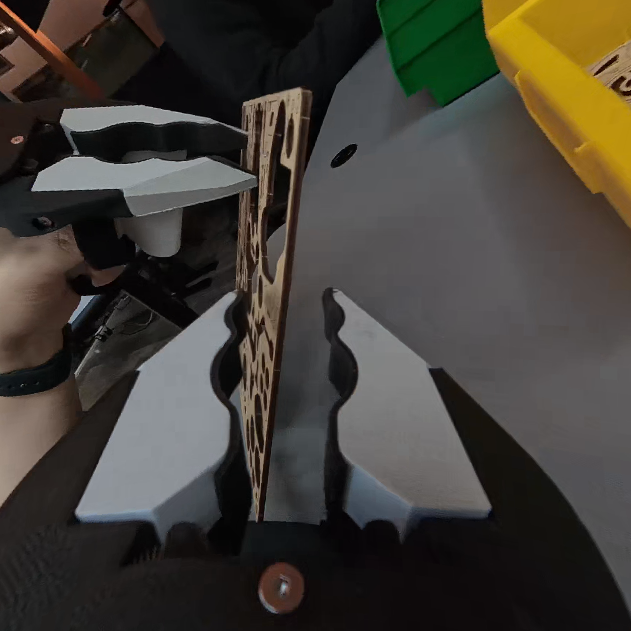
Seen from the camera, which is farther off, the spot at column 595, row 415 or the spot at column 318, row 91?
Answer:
the spot at column 318, row 91
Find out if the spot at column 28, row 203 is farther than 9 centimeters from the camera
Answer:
yes
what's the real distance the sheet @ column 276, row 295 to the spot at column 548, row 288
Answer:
12.1 centimeters
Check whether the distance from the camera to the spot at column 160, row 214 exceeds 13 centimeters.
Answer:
yes
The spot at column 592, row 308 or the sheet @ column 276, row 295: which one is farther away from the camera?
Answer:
the spot at column 592, row 308
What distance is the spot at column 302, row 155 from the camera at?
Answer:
11.2 centimeters
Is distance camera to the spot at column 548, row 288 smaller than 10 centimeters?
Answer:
no
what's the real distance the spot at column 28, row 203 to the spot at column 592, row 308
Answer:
23.7 centimeters
